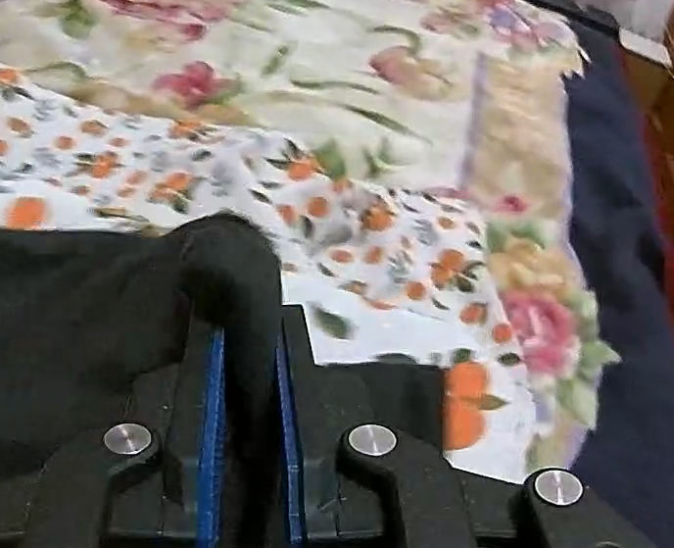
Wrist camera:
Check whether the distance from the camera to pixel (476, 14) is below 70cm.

no

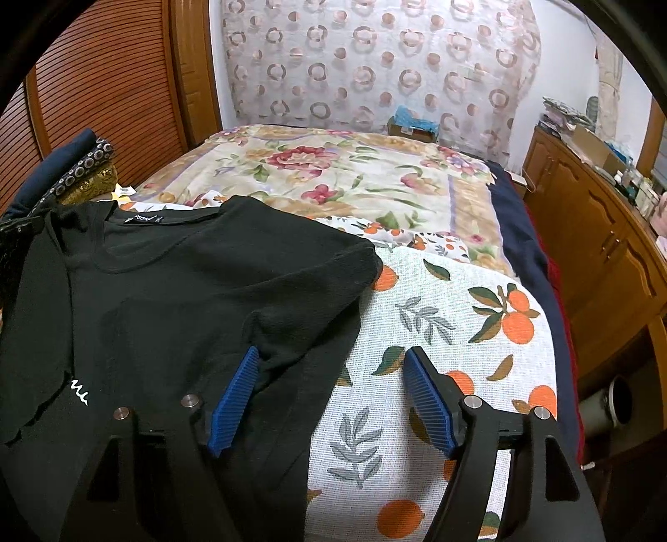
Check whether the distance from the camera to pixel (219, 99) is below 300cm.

yes

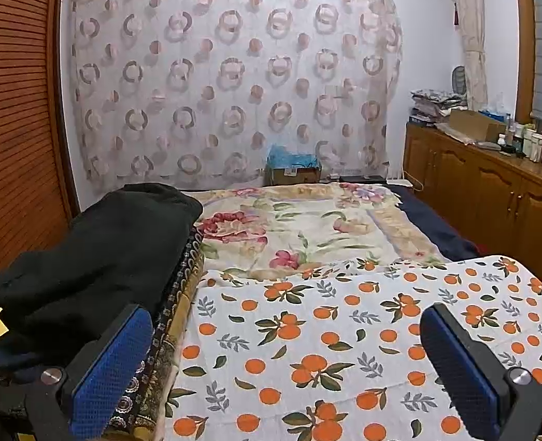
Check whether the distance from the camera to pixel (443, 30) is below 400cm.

yes

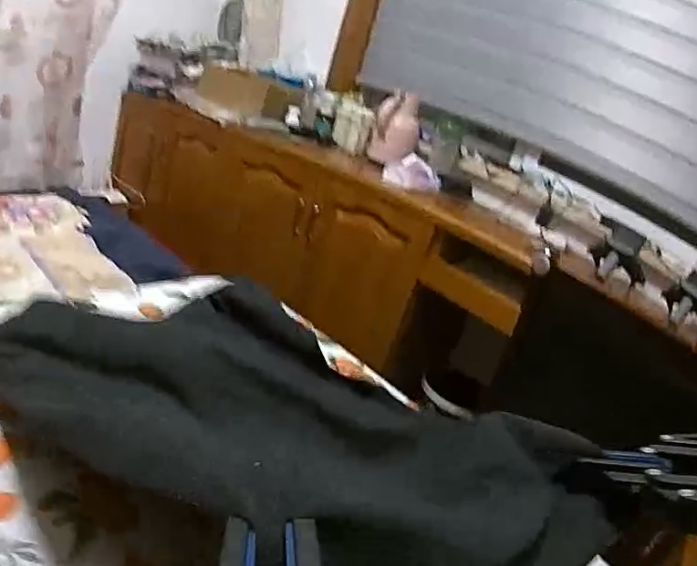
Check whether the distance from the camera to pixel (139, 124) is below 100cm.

no

